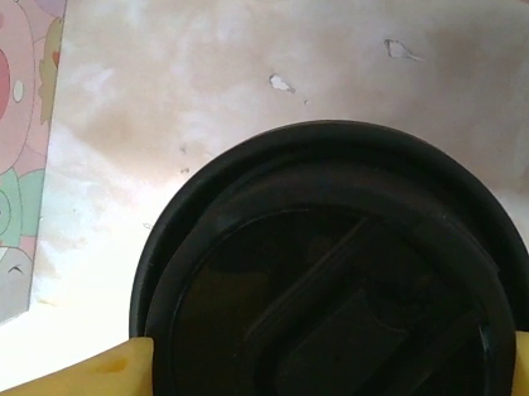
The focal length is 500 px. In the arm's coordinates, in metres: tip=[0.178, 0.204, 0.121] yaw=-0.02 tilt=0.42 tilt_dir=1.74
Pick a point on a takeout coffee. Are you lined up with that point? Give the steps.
Takeout coffee: at (337, 314)
Where the gripper would land: (334, 368)
Offset right in the picture ~ 0.001 m
Offset up in the picture ~ 0.012 m
Picture right, in the arm's axes = (cos(yaw), sin(yaw)) = (cos(-0.02), sin(-0.02)) = (1.000, -0.020)
Picture up, in the arm's axes = (-sin(yaw), cos(yaw)) = (0.020, 1.000)
Move = offset right * picture right + offset up * picture up = 0.001 * (1.000, -0.020) + 0.012 * (0.020, 1.000) = (0.001, 0.012) m
New position = tip + move = (0.178, 0.204) + (0.001, 0.012) = (0.179, 0.216) m
Length of the move = sqrt(0.001**2 + 0.012**2) = 0.012 m
Lined up (within 0.02 m)? 0.012 < 0.02, so yes
